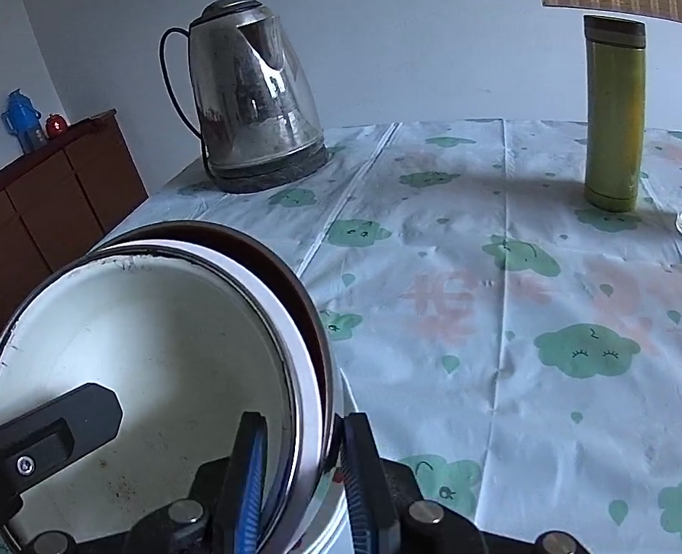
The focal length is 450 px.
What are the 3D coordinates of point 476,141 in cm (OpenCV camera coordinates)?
(18.2, -18.1, 55.6)

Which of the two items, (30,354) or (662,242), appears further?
(662,242)

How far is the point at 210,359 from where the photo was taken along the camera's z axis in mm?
143

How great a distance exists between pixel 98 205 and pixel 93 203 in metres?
0.042

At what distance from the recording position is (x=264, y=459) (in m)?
0.104

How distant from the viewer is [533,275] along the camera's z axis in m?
0.319

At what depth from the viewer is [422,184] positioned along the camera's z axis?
1.553 ft

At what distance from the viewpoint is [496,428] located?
22.2 centimetres

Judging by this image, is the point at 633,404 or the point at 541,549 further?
the point at 633,404

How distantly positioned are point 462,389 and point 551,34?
5.336ft

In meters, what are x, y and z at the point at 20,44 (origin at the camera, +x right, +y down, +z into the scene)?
(-1.804, -1.421, 1.829)

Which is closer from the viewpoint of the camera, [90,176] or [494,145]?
[494,145]

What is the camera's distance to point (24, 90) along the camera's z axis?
75.68 inches

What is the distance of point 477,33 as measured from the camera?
1.431 metres

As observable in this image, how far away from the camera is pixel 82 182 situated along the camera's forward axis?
77.29 inches

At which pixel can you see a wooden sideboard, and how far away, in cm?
(4, 240), 155.2 cm

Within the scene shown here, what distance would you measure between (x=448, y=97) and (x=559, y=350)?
62.60 inches

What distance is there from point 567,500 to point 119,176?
2518 millimetres
